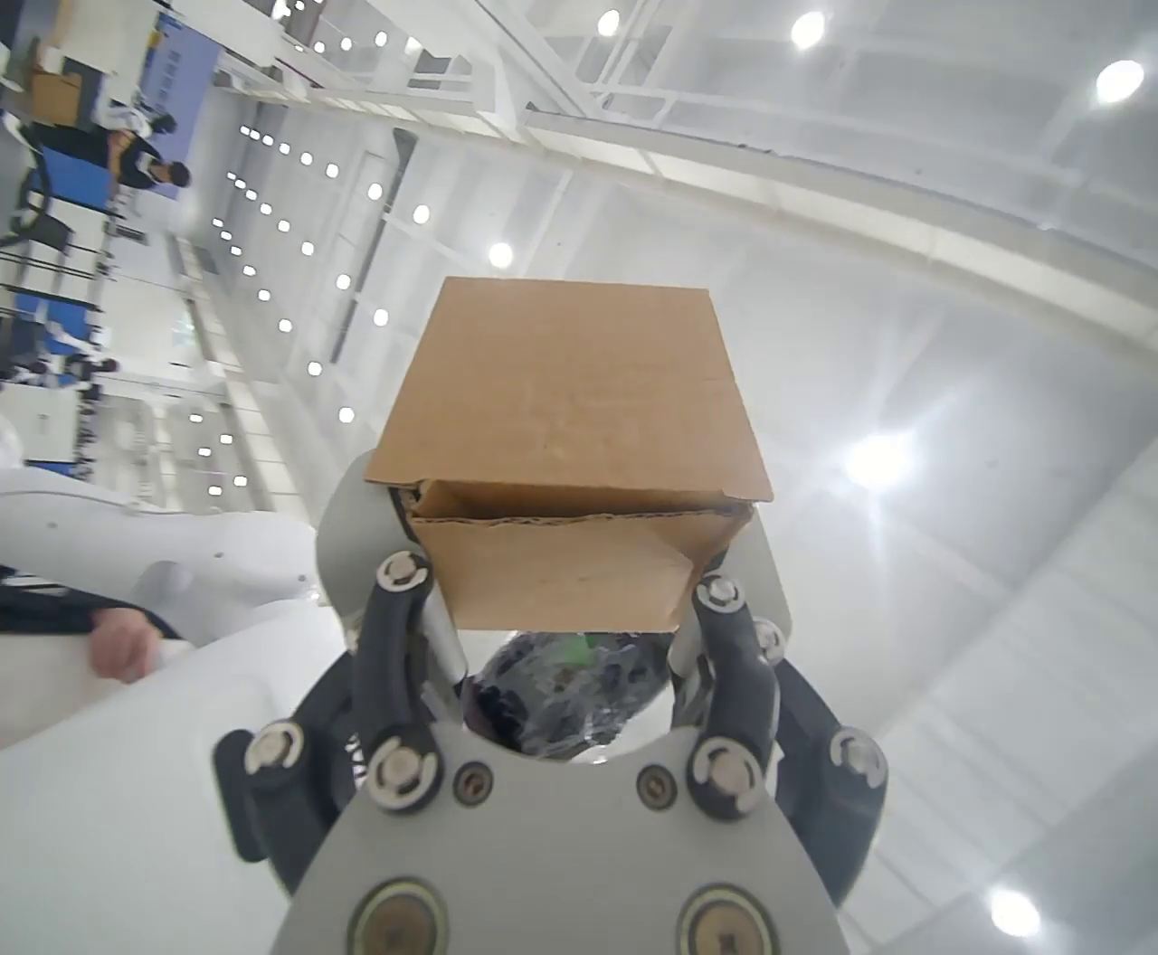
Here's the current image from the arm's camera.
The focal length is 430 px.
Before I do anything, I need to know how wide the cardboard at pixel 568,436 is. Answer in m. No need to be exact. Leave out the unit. 0.08
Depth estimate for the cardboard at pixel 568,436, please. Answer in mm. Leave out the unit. 92
